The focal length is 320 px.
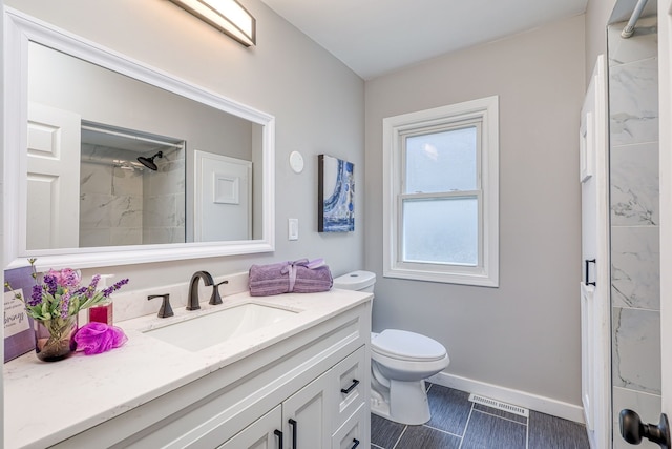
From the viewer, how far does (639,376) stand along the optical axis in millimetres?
1200

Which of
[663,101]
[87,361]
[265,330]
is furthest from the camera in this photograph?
[265,330]

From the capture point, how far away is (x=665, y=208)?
0.58 meters

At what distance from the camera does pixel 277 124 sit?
1782 mm

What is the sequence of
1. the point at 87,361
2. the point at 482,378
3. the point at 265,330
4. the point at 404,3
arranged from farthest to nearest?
the point at 482,378
the point at 404,3
the point at 265,330
the point at 87,361

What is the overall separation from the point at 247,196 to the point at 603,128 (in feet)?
5.26

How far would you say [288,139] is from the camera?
6.08 ft

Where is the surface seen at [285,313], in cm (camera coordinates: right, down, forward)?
(-22, 38, 134)

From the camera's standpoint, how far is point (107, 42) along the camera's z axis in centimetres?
111

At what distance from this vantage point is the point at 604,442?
1.29 meters

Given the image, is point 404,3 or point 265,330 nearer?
point 265,330

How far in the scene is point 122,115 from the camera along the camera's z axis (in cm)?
117

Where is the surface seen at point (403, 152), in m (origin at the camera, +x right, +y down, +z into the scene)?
(0.55, -0.58, 2.56)

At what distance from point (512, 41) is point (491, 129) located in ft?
1.85

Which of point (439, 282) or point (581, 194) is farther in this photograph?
point (439, 282)

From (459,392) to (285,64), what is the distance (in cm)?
242

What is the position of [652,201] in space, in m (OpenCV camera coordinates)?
(1.20, -0.09, 1.20)

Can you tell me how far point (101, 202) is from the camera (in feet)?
3.62

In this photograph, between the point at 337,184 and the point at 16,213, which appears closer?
the point at 16,213

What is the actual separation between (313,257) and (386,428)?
3.59ft

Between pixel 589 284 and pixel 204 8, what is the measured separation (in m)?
2.20

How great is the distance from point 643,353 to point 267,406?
1.40m

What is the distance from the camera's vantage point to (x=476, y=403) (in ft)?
6.80
